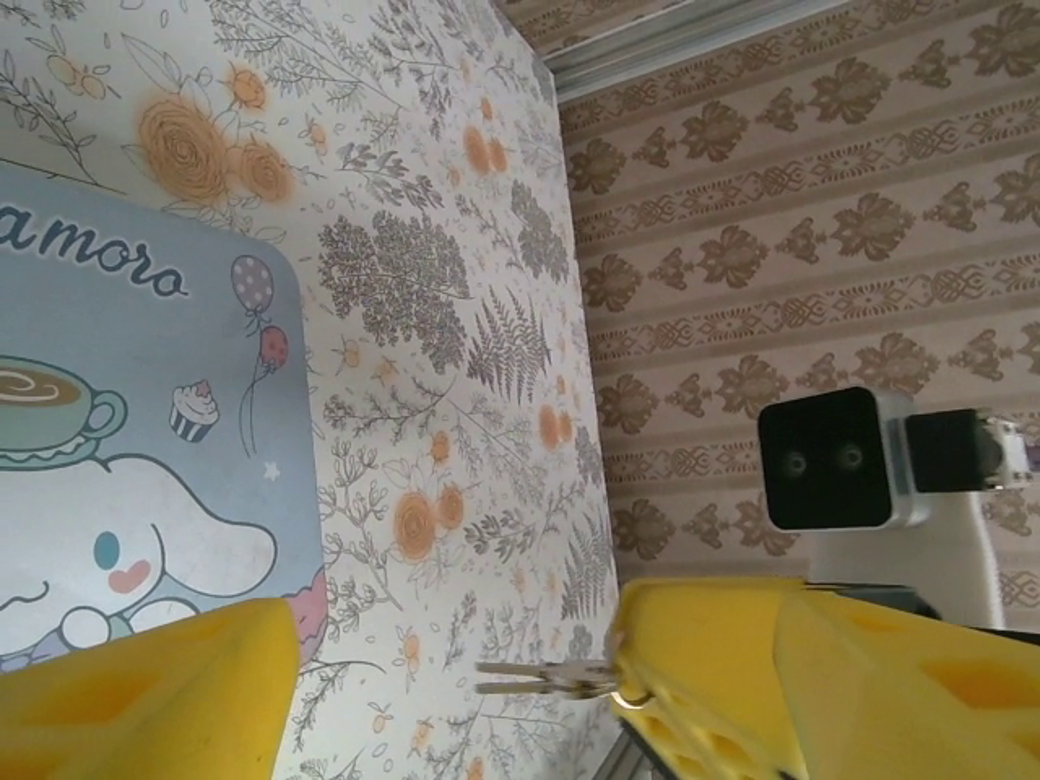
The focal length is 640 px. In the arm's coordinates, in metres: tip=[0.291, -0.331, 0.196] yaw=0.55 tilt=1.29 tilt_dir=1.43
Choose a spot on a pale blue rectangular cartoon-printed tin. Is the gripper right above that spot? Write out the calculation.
Pale blue rectangular cartoon-printed tin: pixel (160, 504)
Where the gripper would land: (98, 632)
Gap right in the image ≈ 0.007 m
Gap up in the image ≈ 0.029 m
Image right, in the arm's axes = (cos(yaw), sin(yaw)) = (cos(0.55), sin(0.55)) = (0.853, 0.523)
Image up, in the arm's axes = (-sin(yaw), cos(yaw)) = (-0.523, 0.853)
Move = gap right · image right + gap up · image up = 0.007 · (0.853, 0.523) + 0.029 · (-0.523, 0.853) = (-0.009, 0.028) m
Target = tip + move = (0.291, -0.331) + (-0.009, 0.028) = (0.282, -0.303) m
Distance to move = √((-0.009)² + 0.028²) = 0.029 m
Lined up (within 0.02 m)? 0.029 ≥ 0.02, so no
